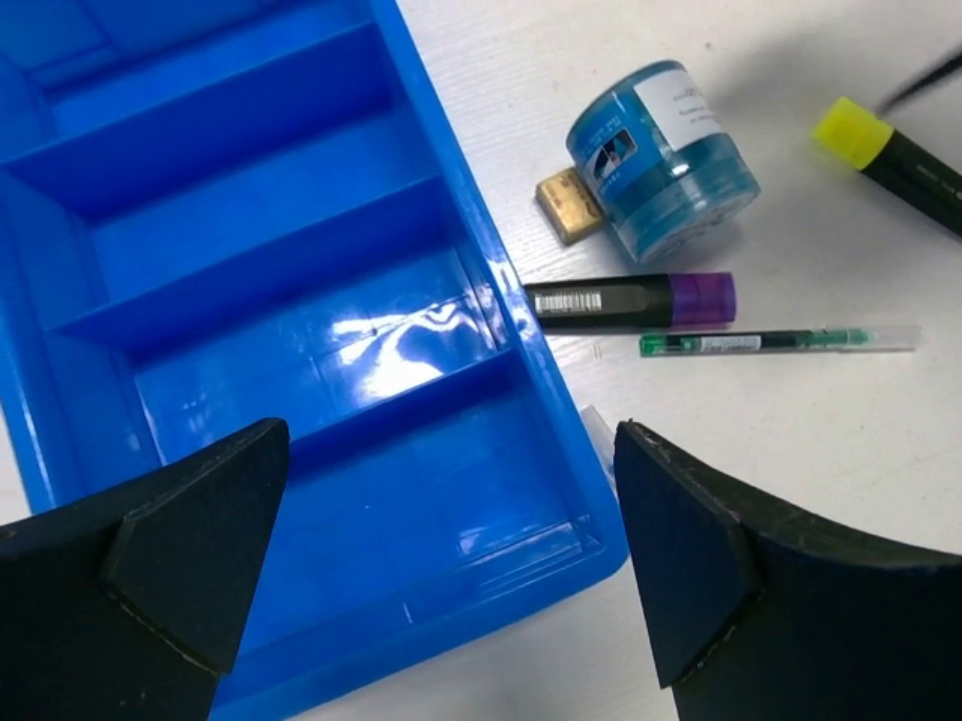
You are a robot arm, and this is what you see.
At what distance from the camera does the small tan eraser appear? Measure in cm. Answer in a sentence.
The z-distance from the camera to the small tan eraser is 30.5 centimeters.
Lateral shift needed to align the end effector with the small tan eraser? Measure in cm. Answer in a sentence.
In the left-right direction, the small tan eraser is displaced from the claw by 5.4 centimeters to the right.
